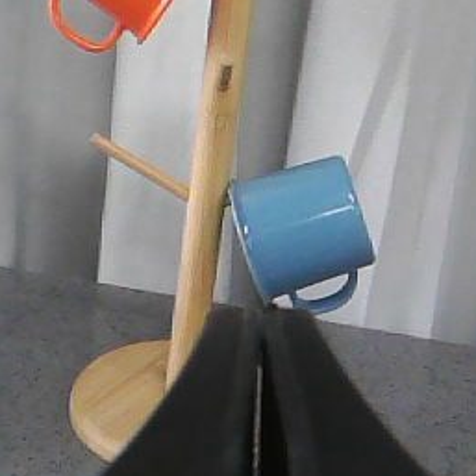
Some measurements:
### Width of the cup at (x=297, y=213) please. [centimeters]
6.8 cm

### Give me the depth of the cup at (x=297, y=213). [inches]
19.4 in

